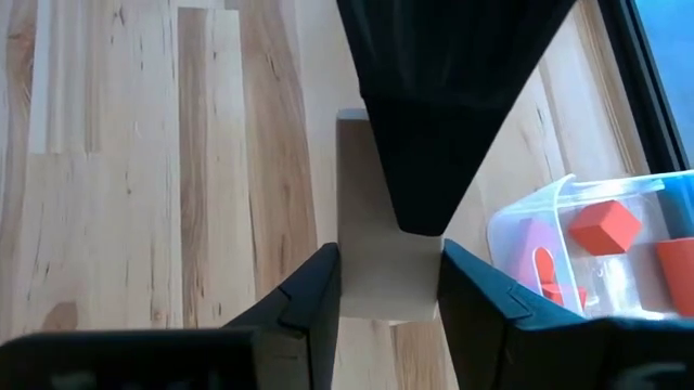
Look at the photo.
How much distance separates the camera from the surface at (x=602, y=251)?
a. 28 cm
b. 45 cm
a
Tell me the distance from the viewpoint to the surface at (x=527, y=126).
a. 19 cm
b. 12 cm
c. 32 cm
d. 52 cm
c
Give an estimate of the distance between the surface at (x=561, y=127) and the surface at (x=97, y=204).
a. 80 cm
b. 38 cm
b
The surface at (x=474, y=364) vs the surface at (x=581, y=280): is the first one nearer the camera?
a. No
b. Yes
b
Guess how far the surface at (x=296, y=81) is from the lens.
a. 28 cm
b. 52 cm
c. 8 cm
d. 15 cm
a
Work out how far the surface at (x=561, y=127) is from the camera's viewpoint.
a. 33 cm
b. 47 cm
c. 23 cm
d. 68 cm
a
